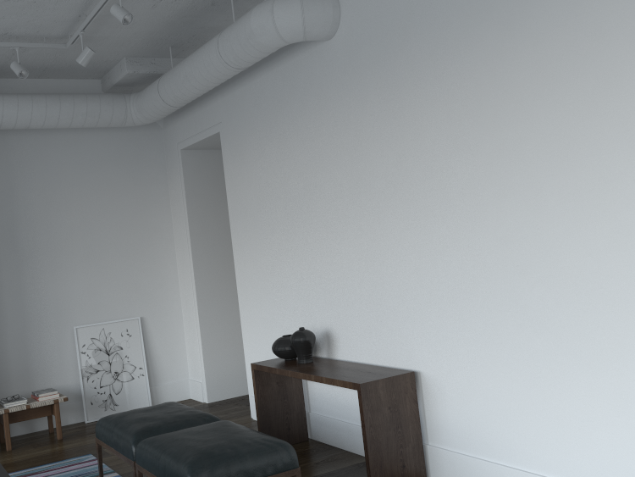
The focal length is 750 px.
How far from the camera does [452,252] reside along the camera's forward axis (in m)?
4.01

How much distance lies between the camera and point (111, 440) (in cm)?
454

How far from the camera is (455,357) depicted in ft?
13.4

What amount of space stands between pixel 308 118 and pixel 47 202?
3.06 meters

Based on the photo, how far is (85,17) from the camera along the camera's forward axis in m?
5.37

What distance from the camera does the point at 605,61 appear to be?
310cm

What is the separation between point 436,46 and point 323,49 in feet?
3.64

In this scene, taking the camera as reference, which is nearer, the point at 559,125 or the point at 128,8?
the point at 559,125

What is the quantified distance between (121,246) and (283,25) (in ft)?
11.1

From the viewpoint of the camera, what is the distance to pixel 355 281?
483 cm

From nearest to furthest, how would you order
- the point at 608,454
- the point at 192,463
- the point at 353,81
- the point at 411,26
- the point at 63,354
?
1. the point at 608,454
2. the point at 192,463
3. the point at 411,26
4. the point at 353,81
5. the point at 63,354

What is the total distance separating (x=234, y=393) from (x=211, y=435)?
3465mm

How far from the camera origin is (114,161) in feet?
23.8

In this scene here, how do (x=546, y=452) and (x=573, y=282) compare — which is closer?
(x=573, y=282)

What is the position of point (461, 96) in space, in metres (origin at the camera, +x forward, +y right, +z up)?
(3.83, 0.73, 0.73)

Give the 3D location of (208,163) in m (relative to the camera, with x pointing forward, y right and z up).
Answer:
(7.33, -1.07, 0.73)

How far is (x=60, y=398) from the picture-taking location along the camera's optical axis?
250 inches

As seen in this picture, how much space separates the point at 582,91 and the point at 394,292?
5.66 ft

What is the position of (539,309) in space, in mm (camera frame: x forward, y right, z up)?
(3539, 1033, -330)

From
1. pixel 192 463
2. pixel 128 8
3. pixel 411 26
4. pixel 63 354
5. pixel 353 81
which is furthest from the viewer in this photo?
pixel 63 354

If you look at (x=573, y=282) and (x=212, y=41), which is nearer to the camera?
(x=573, y=282)

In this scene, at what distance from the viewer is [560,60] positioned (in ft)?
10.8

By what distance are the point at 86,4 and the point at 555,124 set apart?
3375 millimetres
